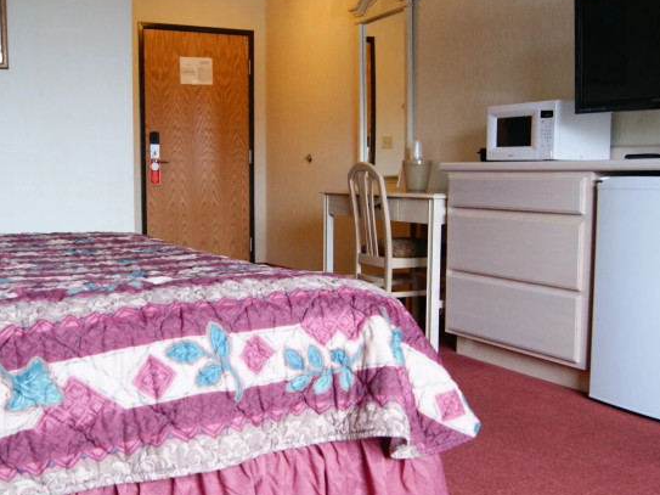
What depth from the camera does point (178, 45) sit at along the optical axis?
5.84 m

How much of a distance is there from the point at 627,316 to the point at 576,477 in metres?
0.75

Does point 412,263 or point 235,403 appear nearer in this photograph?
point 235,403

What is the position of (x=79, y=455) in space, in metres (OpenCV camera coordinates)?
(-0.40, 0.33, 1.15)

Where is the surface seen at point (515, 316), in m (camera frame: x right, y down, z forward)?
(0.77, 0.29, 3.11)

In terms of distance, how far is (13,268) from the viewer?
1.69 meters

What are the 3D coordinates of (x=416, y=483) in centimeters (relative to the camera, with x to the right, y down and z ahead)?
(16, 44, 141)

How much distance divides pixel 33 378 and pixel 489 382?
2.25m

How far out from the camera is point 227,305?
52.2 inches

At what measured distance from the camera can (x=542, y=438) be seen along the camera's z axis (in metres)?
2.41

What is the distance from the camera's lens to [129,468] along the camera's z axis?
3.87ft

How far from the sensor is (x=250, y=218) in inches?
248

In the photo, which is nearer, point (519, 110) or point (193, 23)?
point (519, 110)

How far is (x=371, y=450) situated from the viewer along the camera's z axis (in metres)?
1.39

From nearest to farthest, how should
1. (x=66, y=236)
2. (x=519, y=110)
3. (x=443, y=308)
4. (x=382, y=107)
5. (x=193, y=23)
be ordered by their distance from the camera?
(x=66, y=236), (x=519, y=110), (x=443, y=308), (x=382, y=107), (x=193, y=23)

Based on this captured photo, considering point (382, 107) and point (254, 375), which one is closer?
point (254, 375)

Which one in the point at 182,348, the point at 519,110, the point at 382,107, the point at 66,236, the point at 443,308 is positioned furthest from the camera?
the point at 382,107

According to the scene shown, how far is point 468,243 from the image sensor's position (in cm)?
333

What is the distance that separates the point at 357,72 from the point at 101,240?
2888mm

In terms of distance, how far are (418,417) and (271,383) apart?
292mm

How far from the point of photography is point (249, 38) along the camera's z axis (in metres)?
6.13

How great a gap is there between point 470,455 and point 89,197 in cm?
216

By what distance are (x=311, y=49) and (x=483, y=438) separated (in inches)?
149
